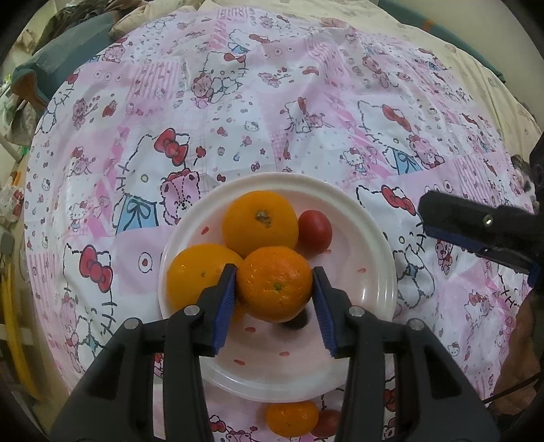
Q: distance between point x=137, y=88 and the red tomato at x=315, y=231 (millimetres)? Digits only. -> 341
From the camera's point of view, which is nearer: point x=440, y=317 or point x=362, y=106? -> point x=440, y=317
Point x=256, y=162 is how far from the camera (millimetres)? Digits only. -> 206
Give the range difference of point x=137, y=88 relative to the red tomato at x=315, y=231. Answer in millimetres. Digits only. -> 62
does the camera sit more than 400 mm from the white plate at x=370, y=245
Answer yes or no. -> No.
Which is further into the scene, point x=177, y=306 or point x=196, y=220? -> point x=196, y=220
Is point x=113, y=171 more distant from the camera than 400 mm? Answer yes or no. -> No.
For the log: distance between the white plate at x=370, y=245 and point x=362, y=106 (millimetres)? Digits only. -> 222
